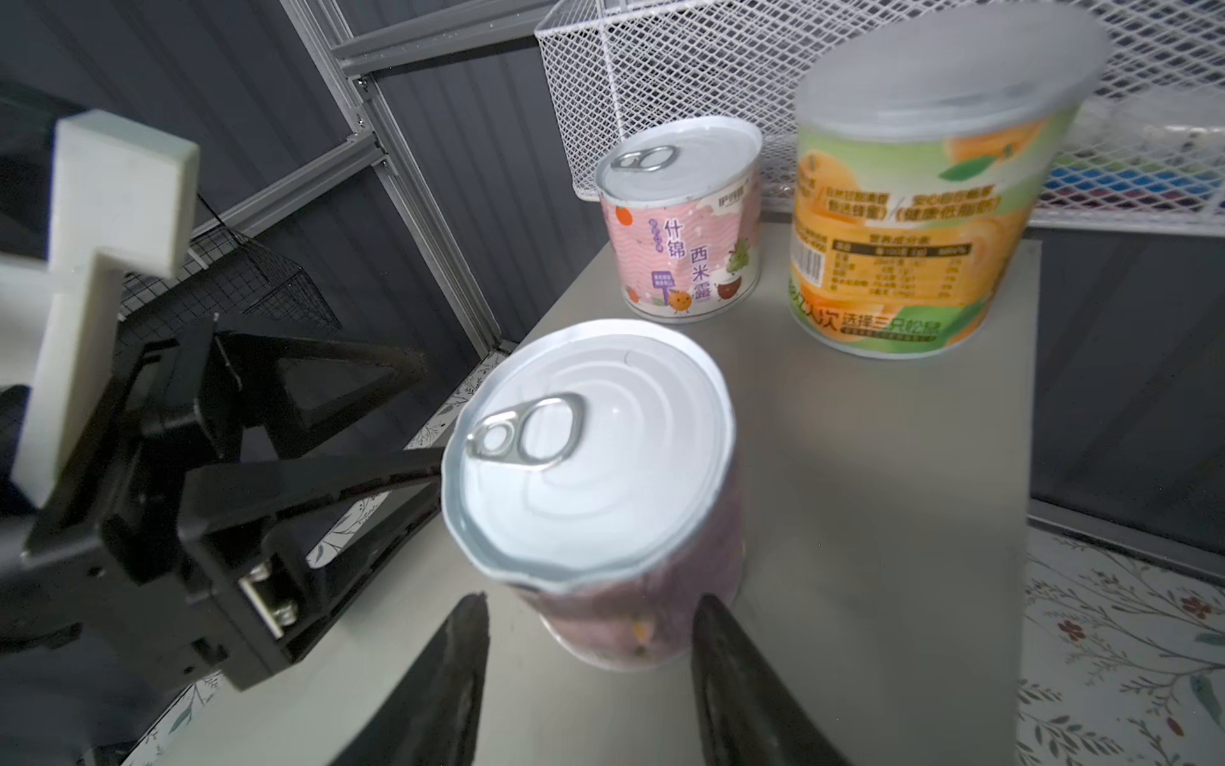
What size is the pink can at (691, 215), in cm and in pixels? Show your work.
Physical size: about 9.4 cm
Edges: (669, 122), (715, 311)
Size in pixels = sqrt((715 - 669)^2 + (311 - 122)^2) = 195 px
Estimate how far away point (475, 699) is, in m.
0.085
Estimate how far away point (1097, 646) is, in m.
0.353
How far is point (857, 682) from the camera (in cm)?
10.9
